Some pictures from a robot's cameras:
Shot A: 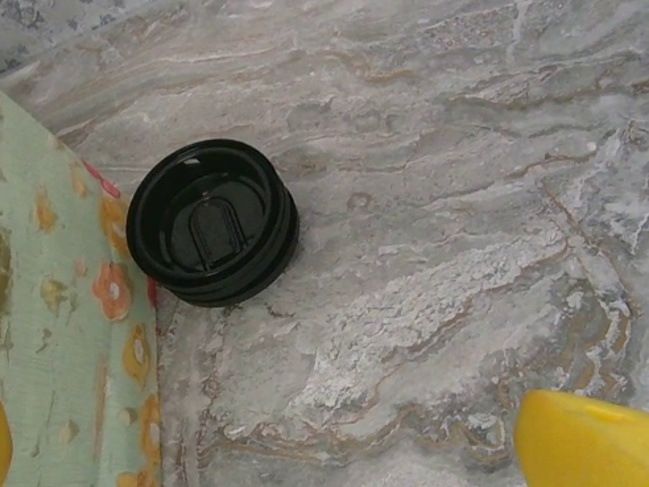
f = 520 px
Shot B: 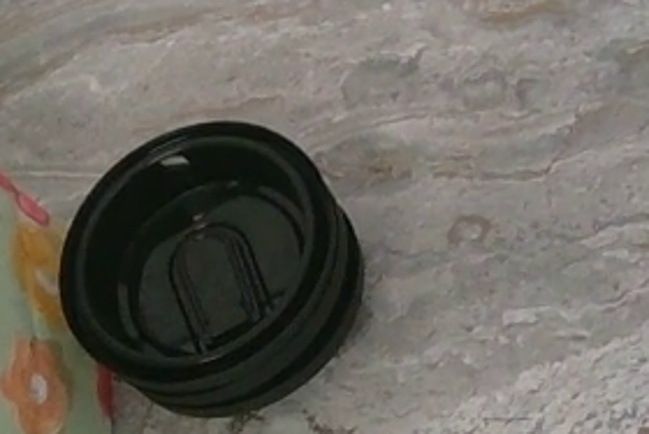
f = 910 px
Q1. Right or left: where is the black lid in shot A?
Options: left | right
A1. left

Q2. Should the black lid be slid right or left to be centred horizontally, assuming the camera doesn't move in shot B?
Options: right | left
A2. right

